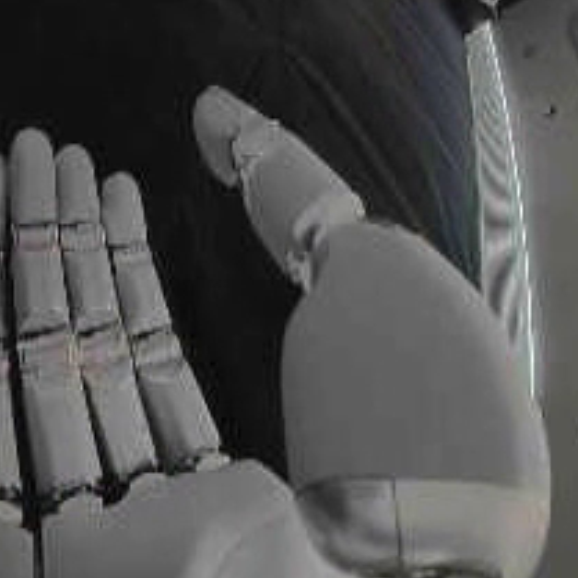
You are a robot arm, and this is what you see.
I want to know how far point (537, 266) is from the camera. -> about 1840mm
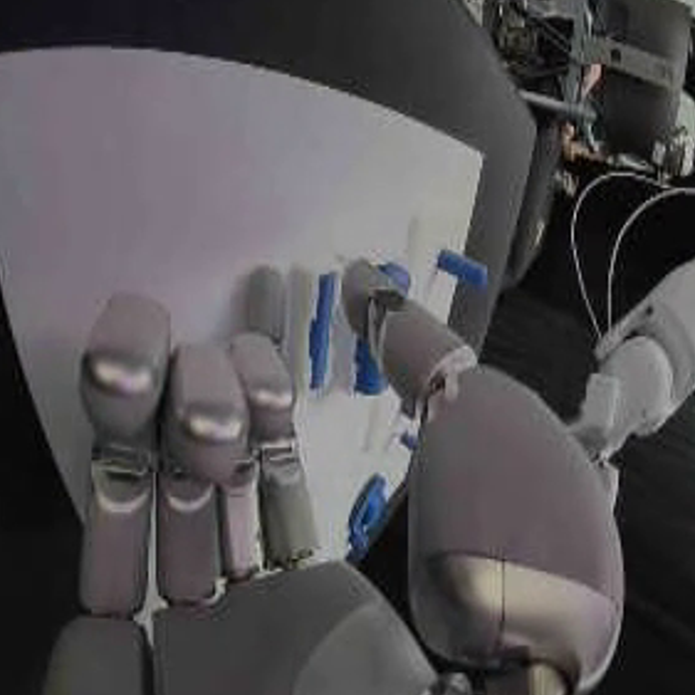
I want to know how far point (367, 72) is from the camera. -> about 150mm
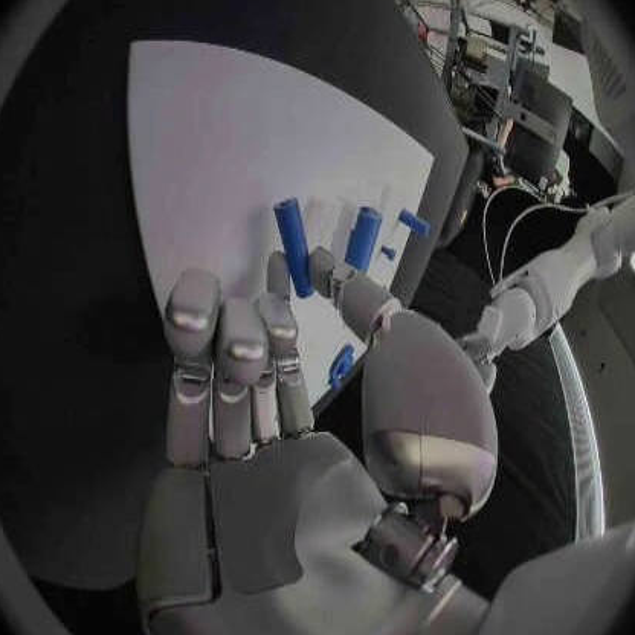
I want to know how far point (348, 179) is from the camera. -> about 160mm
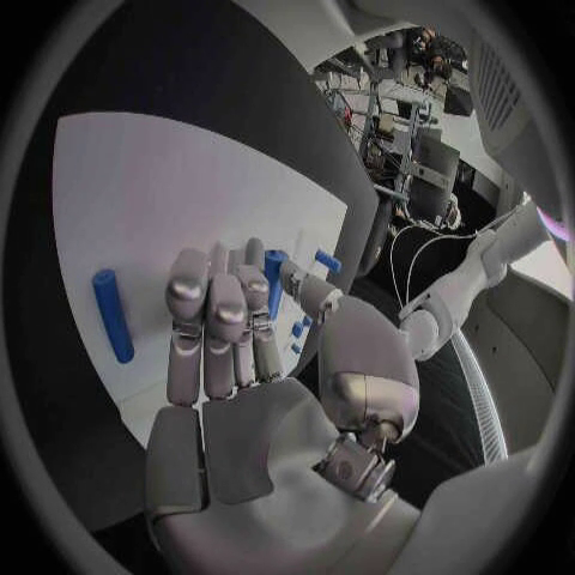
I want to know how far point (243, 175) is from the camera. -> about 116mm
